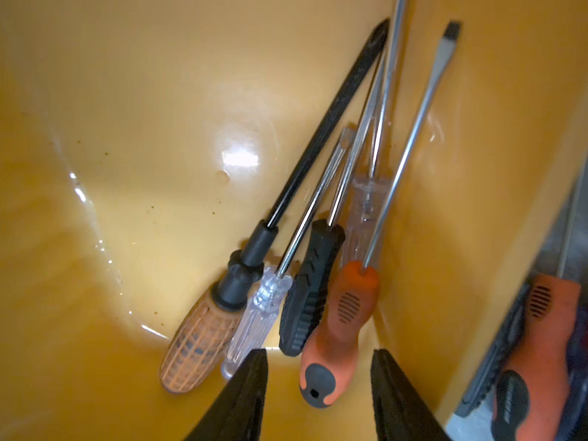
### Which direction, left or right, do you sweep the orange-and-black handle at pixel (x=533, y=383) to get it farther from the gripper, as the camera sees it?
right

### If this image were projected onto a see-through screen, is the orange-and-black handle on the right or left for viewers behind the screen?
left

